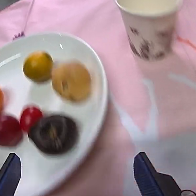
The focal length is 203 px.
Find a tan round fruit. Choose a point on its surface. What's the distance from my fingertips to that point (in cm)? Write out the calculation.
Where the fingertips would meet: pixel (80, 160), depth ~ 12.9 cm
Tan round fruit: pixel (71, 81), depth ~ 22.0 cm
Forward = object depth - fingertip depth = 22.0 - 12.9 = 9.1 cm
Right of the fingertips ~ -0.9 cm
Down from the fingertips ~ -6.2 cm
Total distance = sqrt(forward**2 + right**2 + down**2) = sqrt(9.1**2 + (-0.9)**2 + (-6.2)**2) = 11.0 cm
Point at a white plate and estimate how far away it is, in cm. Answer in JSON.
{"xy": [2, 57], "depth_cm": 31.2}
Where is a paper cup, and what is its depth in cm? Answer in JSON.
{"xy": [150, 20], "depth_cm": 17.1}
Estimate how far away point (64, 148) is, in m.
0.19
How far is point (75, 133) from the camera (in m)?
0.20
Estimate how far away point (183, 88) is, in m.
0.20
